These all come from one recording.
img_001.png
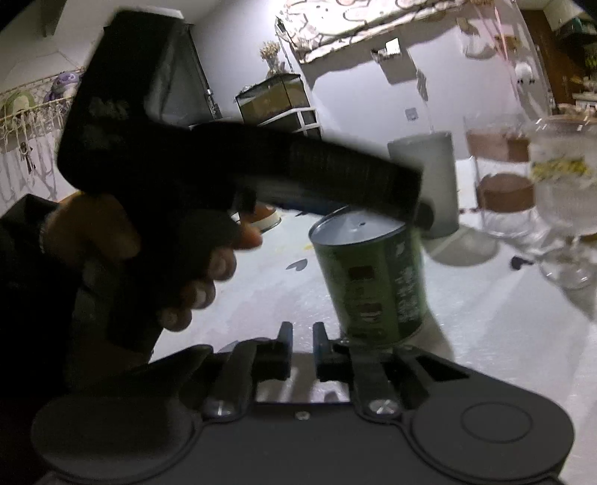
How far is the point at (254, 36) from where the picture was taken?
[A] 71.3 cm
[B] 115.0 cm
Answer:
[B]
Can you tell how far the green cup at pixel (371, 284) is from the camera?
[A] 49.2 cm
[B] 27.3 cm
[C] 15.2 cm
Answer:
[C]
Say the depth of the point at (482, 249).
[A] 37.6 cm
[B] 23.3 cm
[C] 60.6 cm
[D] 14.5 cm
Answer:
[B]
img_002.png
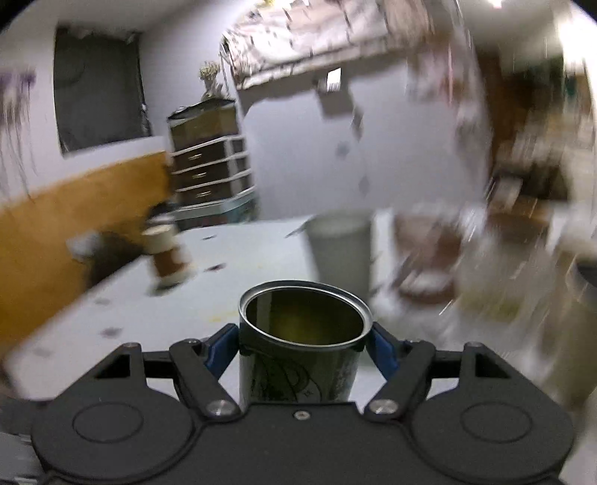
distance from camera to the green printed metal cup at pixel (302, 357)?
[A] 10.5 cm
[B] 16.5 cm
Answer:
[A]
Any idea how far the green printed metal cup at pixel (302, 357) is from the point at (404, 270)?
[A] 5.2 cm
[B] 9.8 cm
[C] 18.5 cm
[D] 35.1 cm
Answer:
[C]
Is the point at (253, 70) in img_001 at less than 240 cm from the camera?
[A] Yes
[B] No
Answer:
[A]
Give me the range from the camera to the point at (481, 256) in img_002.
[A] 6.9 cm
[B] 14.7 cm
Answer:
[B]
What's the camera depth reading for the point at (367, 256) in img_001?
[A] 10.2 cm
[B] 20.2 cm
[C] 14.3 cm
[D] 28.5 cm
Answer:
[C]
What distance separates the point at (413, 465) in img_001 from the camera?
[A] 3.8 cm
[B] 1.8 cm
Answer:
[A]
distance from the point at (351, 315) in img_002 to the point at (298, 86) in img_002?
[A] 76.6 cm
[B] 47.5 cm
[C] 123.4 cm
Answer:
[C]
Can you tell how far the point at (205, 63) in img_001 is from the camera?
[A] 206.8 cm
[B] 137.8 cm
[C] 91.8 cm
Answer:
[B]
